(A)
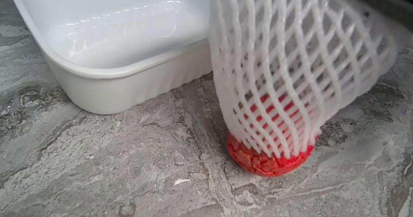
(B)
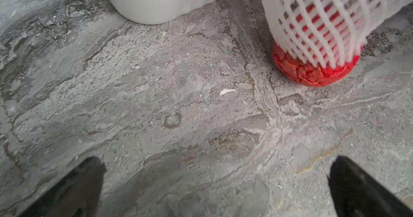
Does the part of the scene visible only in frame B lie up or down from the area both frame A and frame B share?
Down.
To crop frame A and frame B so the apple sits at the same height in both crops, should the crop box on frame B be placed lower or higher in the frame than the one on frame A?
Higher.
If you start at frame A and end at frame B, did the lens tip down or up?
Down.
